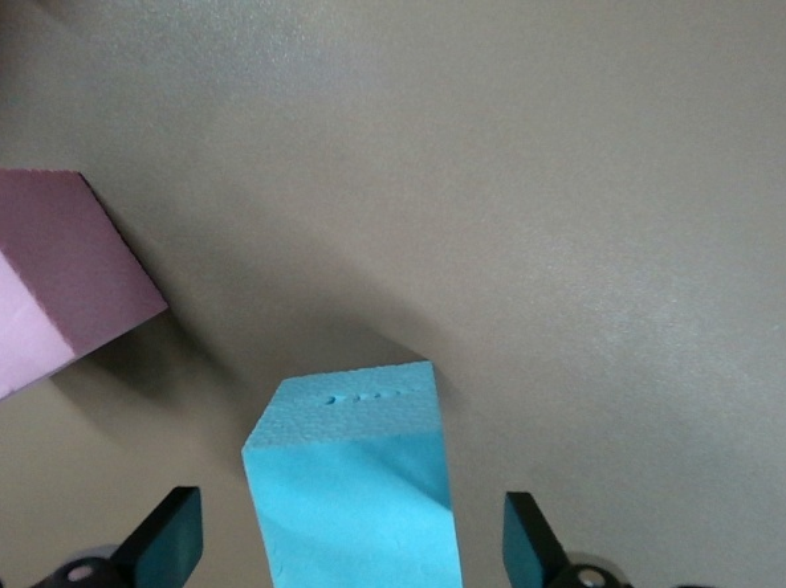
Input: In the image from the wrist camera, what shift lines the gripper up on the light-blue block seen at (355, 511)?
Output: Right 0.001 m, up 0.008 m
